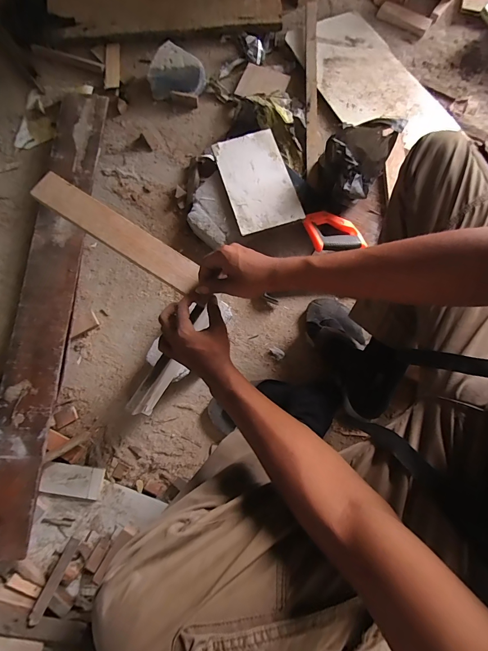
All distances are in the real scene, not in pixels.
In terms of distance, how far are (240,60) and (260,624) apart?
45.83 inches

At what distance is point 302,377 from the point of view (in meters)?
0.686

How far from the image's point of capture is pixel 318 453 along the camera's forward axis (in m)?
0.335

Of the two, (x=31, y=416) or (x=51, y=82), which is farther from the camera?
(x=51, y=82)

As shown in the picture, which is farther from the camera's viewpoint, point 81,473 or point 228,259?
point 81,473

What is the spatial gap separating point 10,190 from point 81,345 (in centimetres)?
45.8

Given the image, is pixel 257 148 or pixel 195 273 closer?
pixel 195 273

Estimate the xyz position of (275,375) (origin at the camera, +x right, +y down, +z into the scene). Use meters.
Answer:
(0.071, 0.112, 0.703)

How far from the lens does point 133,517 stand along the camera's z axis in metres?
0.636

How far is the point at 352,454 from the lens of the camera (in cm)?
39.7

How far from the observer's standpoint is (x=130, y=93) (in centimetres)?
87.2

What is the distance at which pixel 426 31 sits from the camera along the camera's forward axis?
918 millimetres

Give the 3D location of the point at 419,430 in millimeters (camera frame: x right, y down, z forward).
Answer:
(209, 124, 376)

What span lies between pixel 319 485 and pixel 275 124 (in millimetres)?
828

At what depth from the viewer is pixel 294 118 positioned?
802 millimetres

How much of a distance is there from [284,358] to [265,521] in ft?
1.308

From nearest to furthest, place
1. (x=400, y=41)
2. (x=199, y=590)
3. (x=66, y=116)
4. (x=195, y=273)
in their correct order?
(x=199, y=590) → (x=195, y=273) → (x=66, y=116) → (x=400, y=41)

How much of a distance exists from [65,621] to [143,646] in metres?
0.471

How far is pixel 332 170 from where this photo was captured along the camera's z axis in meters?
0.691

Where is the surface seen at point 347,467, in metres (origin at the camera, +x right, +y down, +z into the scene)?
(0.106, 0.146, 0.326)

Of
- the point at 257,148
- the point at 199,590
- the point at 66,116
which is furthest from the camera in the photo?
the point at 66,116

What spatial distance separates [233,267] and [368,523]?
0.317 meters

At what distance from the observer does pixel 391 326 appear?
556 millimetres
